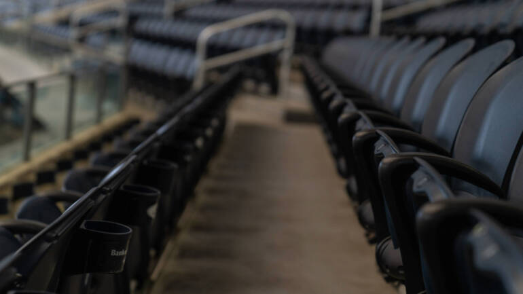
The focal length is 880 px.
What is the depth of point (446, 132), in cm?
231.0
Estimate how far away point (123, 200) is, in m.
2.15
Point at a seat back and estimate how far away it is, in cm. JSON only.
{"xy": [462, 92], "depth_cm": 229.4}
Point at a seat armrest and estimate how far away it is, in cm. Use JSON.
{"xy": [437, 170], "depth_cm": 191.1}
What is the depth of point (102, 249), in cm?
192.9
